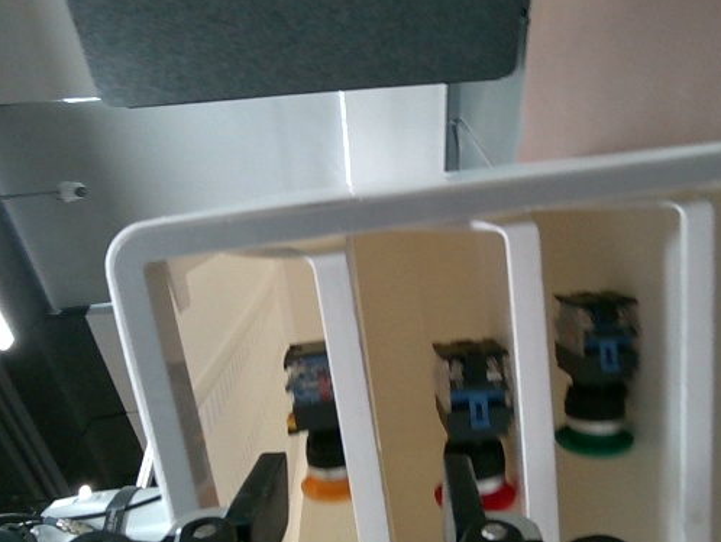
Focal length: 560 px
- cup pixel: not in view
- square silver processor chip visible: no
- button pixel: <313, 429>
